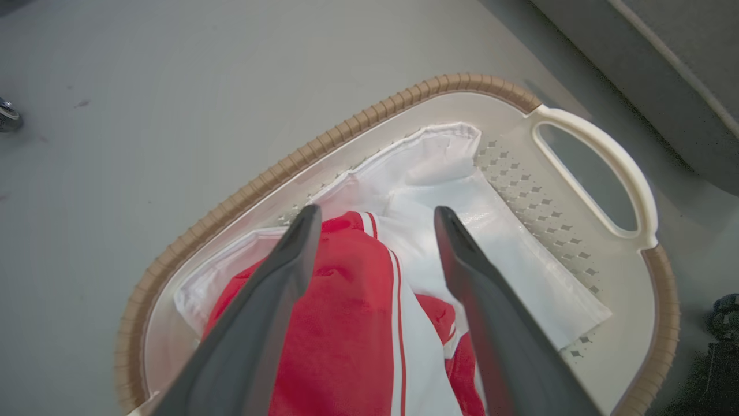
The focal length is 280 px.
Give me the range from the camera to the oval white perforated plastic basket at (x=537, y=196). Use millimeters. Around 229 millimeters.
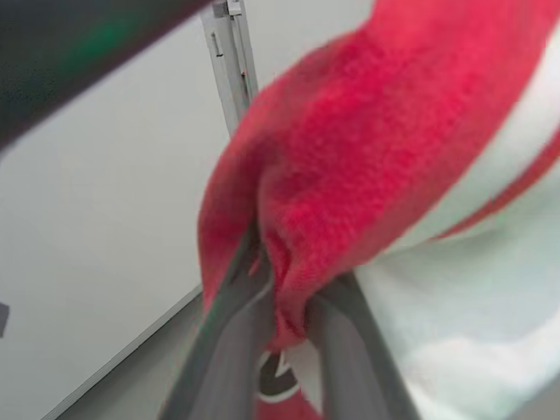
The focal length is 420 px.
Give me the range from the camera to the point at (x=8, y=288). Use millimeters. Around 481 millimeters.
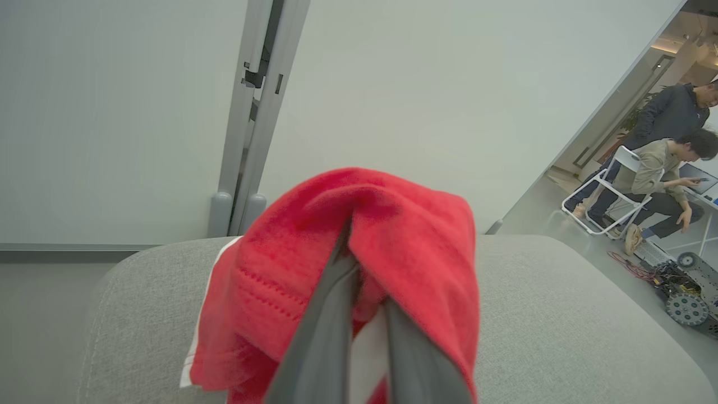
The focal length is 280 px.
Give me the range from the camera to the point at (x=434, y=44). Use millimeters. Around 522 millimeters.
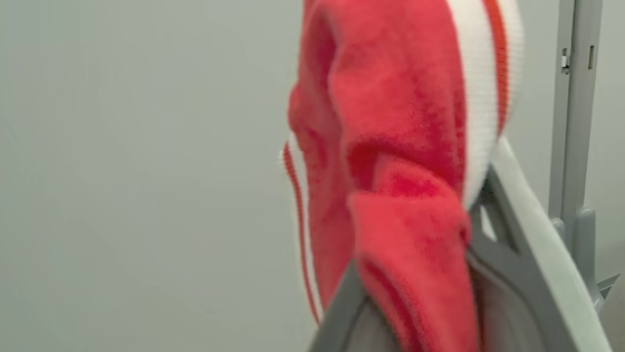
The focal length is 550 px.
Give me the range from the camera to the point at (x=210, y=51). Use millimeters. Around 517 millimeters.
